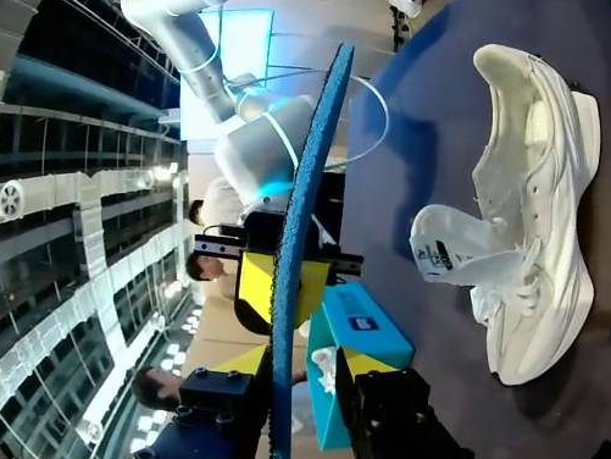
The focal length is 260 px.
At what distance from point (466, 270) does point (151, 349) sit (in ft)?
25.453

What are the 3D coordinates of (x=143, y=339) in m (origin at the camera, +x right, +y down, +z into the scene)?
(-4.349, 2.855, 5.421)

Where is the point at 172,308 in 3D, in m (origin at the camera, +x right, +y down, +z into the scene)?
(-3.952, 2.269, 6.664)

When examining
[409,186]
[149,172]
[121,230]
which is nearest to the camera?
[409,186]

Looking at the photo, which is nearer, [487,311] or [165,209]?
[487,311]

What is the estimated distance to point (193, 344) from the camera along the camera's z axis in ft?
7.470

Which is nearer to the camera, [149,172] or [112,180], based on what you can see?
[112,180]

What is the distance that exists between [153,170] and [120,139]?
1377mm

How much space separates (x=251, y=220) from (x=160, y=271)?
7446mm

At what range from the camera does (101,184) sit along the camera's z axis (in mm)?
4227

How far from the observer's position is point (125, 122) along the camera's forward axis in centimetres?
481.1

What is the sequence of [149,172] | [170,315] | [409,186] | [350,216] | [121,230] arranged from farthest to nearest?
[170,315] > [149,172] > [121,230] > [350,216] > [409,186]

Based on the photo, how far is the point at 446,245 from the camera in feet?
0.504

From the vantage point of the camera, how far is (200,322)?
2.565 metres

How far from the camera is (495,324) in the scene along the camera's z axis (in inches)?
6.73

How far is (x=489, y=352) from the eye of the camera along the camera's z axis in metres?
0.178

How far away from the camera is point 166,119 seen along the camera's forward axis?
19.005ft

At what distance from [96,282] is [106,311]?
738mm

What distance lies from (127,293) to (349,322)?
22.106ft

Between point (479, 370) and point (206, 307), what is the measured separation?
2.996 m

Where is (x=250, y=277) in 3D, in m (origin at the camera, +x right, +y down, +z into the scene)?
(-0.030, 0.026, 0.135)

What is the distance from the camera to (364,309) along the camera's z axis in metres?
0.559
